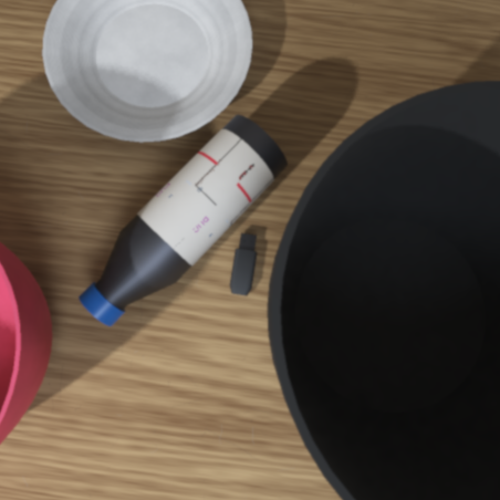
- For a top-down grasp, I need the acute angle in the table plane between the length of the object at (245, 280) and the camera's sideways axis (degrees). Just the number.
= 81
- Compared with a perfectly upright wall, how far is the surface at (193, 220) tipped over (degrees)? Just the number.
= 68
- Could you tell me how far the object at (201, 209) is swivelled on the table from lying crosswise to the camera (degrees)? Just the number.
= 47
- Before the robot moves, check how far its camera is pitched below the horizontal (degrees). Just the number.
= 83
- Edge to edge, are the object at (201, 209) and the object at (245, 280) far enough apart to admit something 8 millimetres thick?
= yes
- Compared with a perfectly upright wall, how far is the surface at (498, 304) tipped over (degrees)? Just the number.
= 19
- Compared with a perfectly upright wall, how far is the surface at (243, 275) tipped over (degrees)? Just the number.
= 89
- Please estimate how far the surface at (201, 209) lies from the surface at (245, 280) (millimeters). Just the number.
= 68
